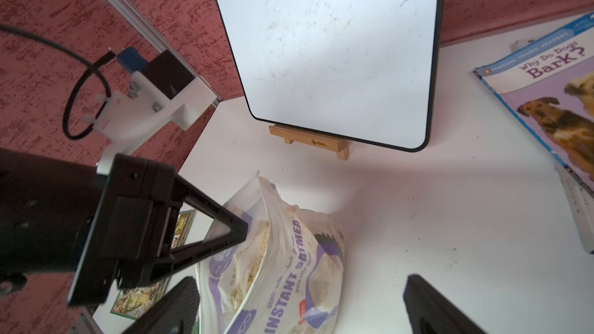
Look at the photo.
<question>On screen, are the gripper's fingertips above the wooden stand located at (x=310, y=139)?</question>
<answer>No.</answer>
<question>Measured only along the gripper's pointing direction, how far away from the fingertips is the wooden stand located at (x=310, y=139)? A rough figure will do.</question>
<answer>33 centimeters in the pointing direction.</answer>
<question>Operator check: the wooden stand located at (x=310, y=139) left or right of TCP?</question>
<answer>I'd say right.</answer>
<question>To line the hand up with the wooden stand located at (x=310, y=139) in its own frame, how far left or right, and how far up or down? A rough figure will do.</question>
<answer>It's 2 centimeters to the right and 6 centimeters down in the gripper's frame.</answer>
